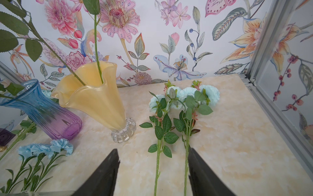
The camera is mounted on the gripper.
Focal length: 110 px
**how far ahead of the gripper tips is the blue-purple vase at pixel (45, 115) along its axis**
8.9 inches

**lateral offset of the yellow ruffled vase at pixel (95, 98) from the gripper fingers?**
left: 4.8 inches

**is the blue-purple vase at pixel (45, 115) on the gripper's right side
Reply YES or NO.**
NO

